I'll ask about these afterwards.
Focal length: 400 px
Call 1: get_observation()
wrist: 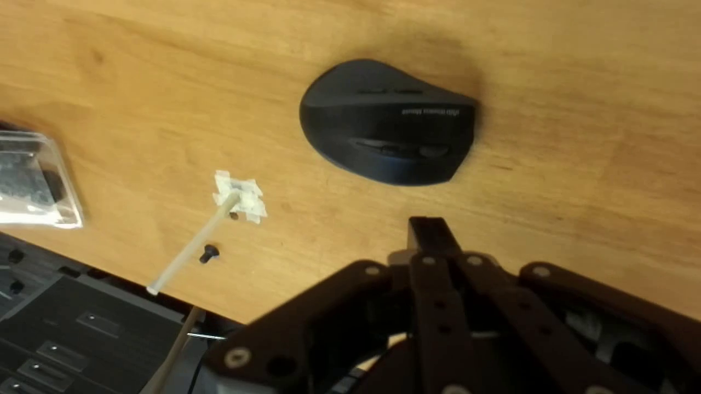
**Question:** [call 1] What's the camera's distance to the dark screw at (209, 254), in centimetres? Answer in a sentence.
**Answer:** The dark screw at (209, 254) has a depth from the camera of 38.1 cm.

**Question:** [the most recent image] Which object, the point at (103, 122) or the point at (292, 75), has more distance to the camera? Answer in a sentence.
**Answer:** From the camera's viewpoint, the farther of the point at (103, 122) and the point at (292, 75) is the point at (103, 122).

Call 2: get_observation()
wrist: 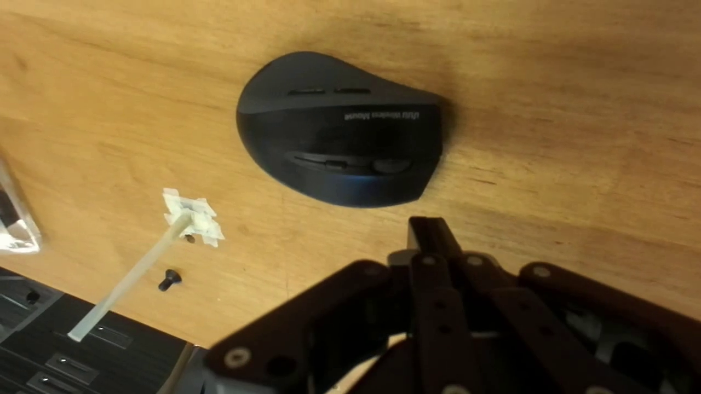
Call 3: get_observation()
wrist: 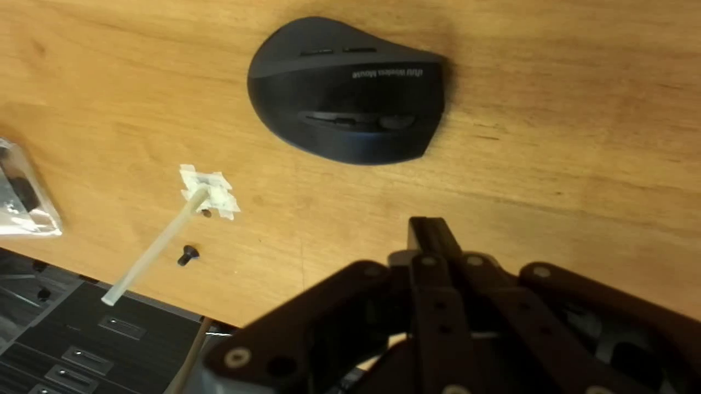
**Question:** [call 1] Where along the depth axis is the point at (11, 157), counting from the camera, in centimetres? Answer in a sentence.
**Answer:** The depth of the point at (11, 157) is 37.0 cm.

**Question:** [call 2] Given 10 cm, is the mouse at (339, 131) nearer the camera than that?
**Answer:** Nope.

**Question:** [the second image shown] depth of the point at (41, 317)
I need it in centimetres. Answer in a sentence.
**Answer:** The point at (41, 317) has a depth from the camera of 173.7 cm.

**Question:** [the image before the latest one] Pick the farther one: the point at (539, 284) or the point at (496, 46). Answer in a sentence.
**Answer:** Of the point at (539, 284) and the point at (496, 46), the more distant from the viewpoint is the point at (496, 46).

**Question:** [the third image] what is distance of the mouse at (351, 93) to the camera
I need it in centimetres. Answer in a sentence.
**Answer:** The estimated depth of the mouse at (351, 93) from the camera is 17.4 cm.

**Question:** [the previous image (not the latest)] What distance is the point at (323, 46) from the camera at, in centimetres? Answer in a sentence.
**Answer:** Relative to the camera, the point at (323, 46) sits at a depth of 18.4 cm.

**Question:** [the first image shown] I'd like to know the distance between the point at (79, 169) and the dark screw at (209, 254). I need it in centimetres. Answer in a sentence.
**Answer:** Measured point to point, the point at (79, 169) and the dark screw at (209, 254) are 14.9 cm apart.

